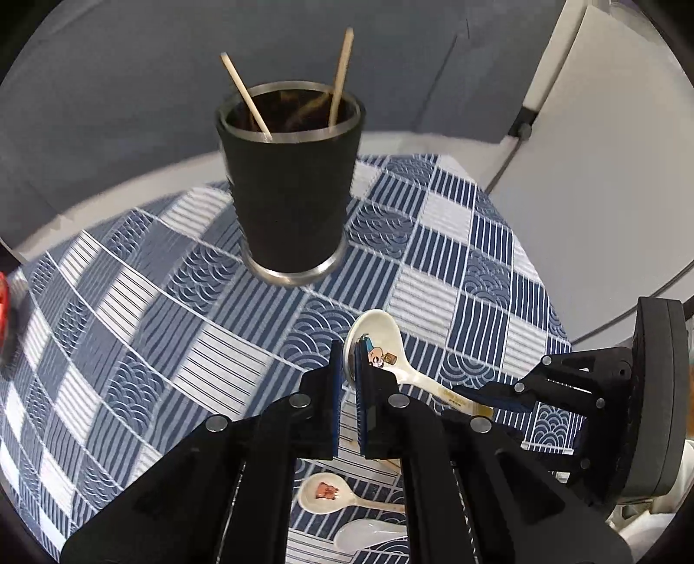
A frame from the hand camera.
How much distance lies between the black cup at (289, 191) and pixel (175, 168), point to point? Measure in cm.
30.4
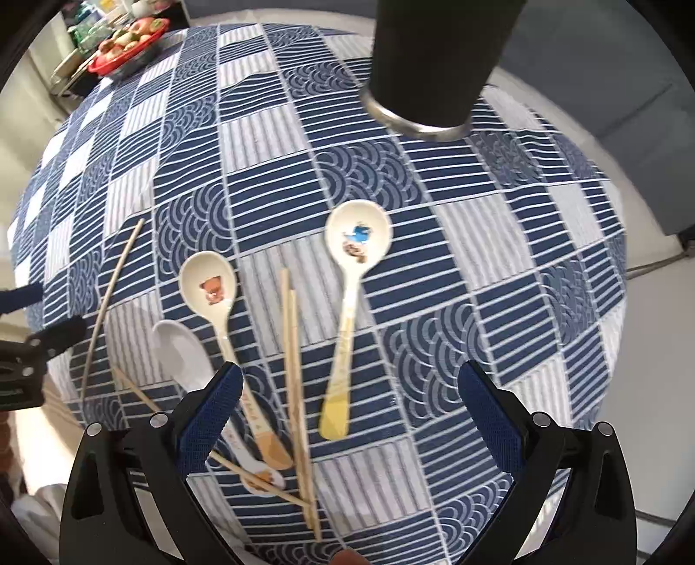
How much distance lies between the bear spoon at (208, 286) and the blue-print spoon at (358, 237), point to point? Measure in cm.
10.9
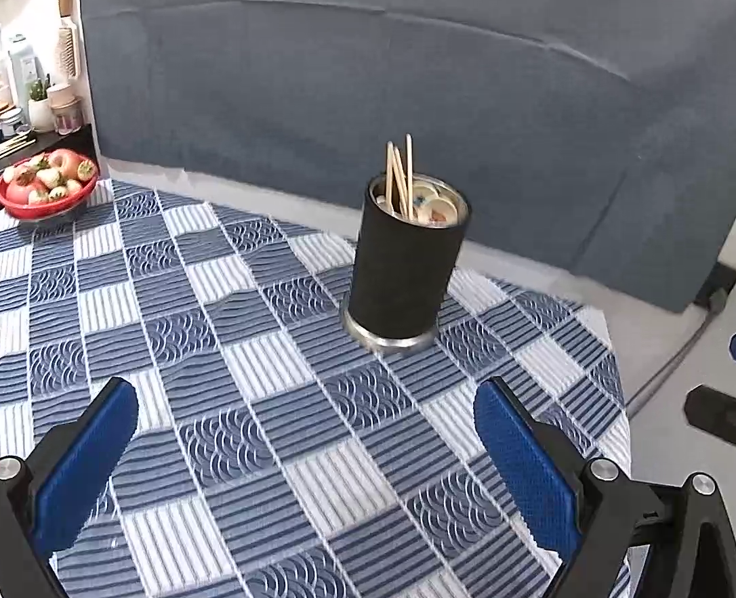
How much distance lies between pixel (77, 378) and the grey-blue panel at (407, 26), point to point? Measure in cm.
57.7
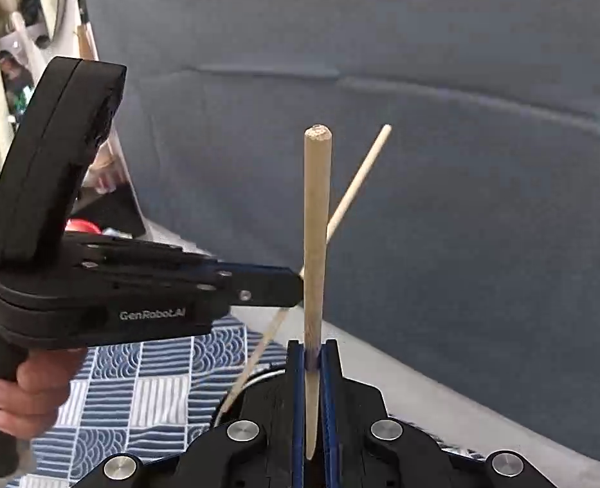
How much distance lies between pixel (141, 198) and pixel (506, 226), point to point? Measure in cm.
71.3
